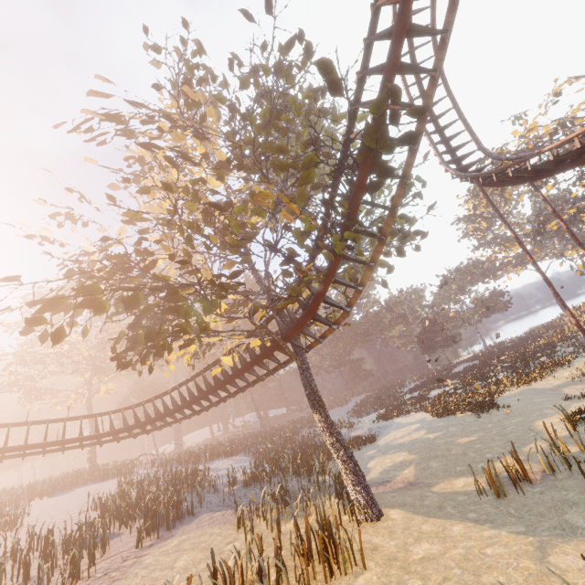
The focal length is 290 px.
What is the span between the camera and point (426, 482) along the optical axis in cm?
1250

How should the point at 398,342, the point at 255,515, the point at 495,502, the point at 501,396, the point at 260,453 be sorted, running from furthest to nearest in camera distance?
1. the point at 398,342
2. the point at 260,453
3. the point at 501,396
4. the point at 255,515
5. the point at 495,502

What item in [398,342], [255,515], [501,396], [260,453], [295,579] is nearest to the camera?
[295,579]

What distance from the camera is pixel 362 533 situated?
9344mm

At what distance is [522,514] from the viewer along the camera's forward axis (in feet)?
27.6

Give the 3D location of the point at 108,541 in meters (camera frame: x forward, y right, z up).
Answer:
(11.77, -7.41, -10.02)

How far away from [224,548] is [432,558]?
260 inches

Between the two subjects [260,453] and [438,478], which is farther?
[260,453]

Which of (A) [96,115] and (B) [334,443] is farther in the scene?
(B) [334,443]

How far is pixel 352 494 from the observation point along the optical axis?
34.5ft

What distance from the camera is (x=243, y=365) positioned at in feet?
46.7

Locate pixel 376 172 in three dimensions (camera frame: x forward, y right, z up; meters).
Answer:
(8.64, 2.47, 3.55)

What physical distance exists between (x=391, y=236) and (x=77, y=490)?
34363 mm

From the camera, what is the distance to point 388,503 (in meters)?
11.4

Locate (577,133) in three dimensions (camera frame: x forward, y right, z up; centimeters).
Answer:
(976, 950, 529)

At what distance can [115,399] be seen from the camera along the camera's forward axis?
59.1m

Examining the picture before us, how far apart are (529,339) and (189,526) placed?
2077 inches

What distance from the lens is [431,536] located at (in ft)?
27.6

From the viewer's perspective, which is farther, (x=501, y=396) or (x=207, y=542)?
(x=501, y=396)

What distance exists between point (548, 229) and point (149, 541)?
7871 centimetres

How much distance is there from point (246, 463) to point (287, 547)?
19739 mm

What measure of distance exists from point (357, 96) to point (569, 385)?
73.1ft

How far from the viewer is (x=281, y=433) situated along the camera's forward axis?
127 ft
